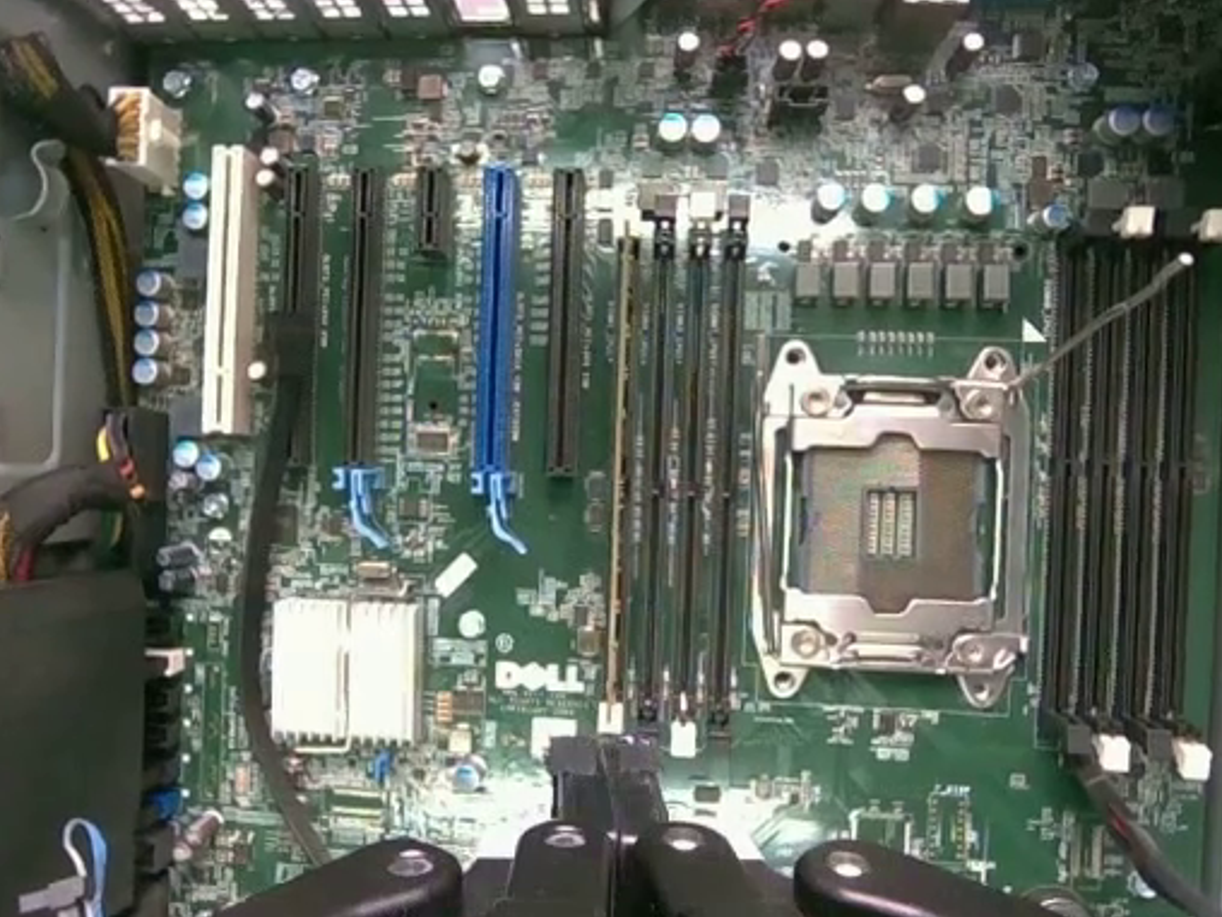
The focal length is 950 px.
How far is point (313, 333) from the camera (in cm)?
28.4
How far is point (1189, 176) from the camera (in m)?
0.267
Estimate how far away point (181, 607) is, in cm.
29.8
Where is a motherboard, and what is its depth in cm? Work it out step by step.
Pixel: (701, 446)
Endpoints: (173, 420), (1219, 451)
Size in pixels = sqrt((1219 - 173)**2 + (451 - 420)**2) = 1046 px
Real size ~ 30.8 cm
Distance = focal length * real size / size in pixels = 950 * 30.8 / 1046 = 28.0 cm
